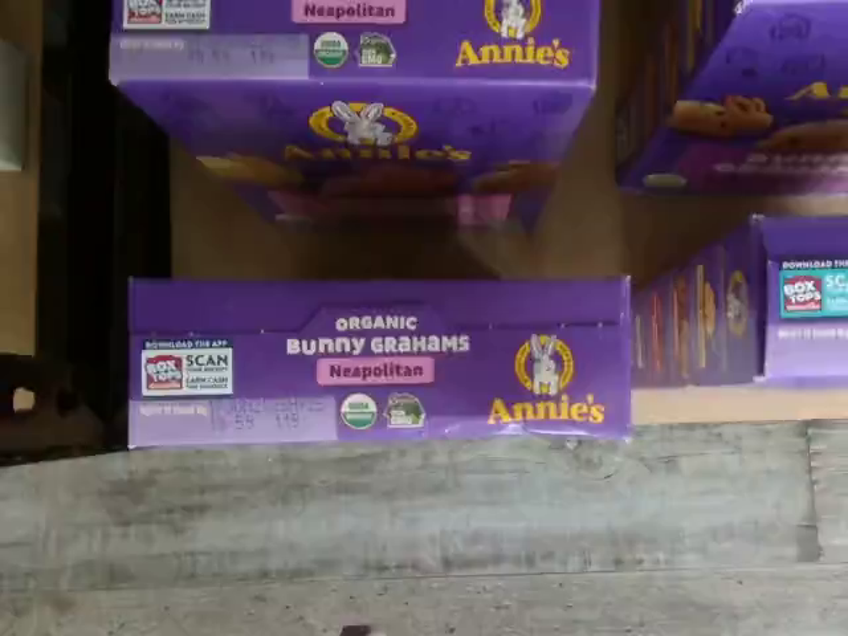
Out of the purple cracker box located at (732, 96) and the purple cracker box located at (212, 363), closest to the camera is the purple cracker box located at (212, 363).
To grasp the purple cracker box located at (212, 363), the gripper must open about four centimetres.
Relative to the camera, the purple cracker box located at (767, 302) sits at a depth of twenty-one centimetres.
